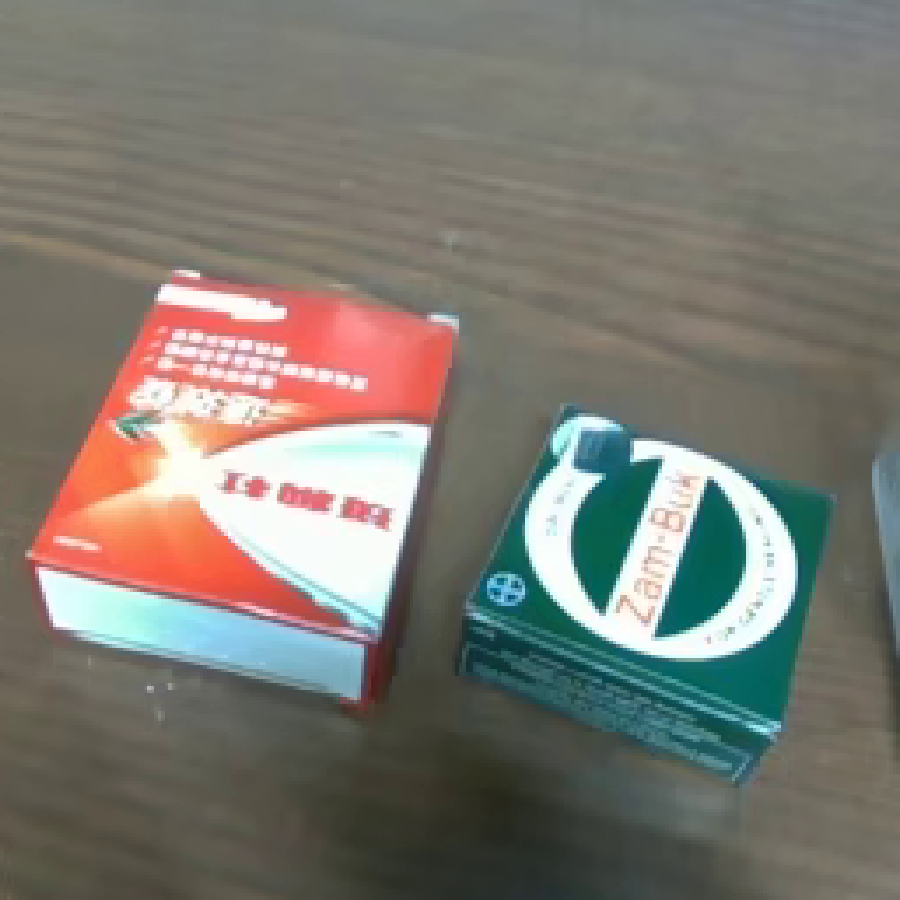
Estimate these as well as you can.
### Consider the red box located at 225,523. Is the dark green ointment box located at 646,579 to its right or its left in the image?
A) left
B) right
B

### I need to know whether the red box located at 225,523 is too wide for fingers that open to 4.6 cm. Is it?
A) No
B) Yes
B

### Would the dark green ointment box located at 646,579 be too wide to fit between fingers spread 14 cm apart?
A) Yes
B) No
B

